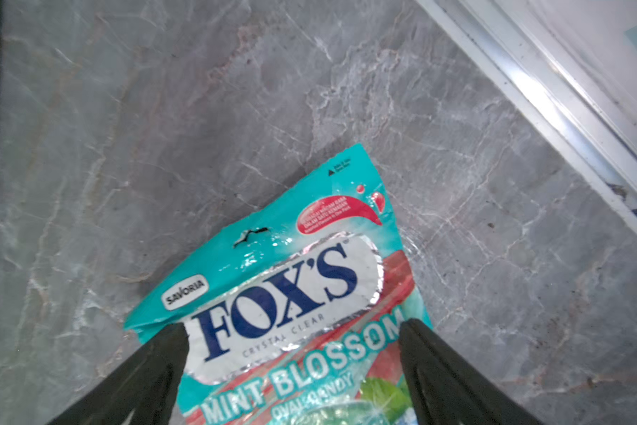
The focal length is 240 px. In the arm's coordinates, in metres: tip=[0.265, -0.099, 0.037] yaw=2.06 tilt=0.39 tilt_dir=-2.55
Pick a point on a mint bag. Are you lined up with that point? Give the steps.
Mint bag: at (289, 279)
Going straight down, the gripper lands at: (294, 332)
Gap right in the image ≈ -0.003 m
Gap up in the image ≈ 0.020 m
Image right, in the arm's axes = (cos(yaw), sin(yaw)) = (cos(2.06), sin(2.06)) = (-0.470, 0.883)
Image up, in the arm's axes = (-sin(yaw), cos(yaw)) = (-0.883, -0.470)
Move = gap right × image right + gap up × image up = -0.003 × (-0.470, 0.883) + 0.020 × (-0.883, -0.470) = (-0.016, -0.012) m
New position = tip + move = (0.265, -0.099) + (-0.016, -0.012) = (0.249, -0.111) m
Distance to move = √((-0.016)² + (-0.012)²) = 0.02000 m
Lined up (within 0.02 m)? 0.02000 ≥ 0.02, so no
